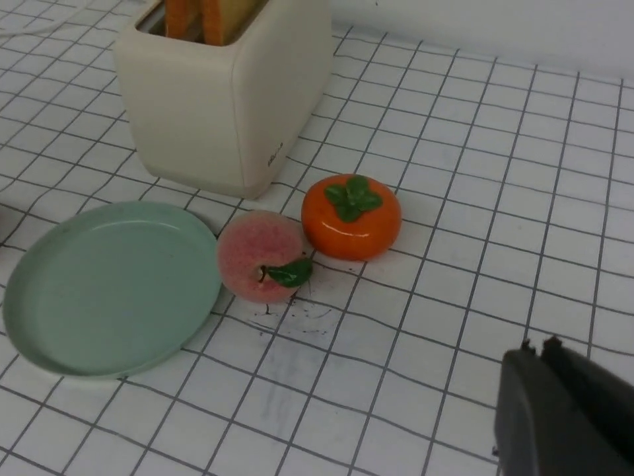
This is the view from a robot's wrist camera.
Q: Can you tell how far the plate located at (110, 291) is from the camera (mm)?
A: 508
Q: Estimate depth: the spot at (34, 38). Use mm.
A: 776
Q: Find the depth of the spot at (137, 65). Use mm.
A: 486
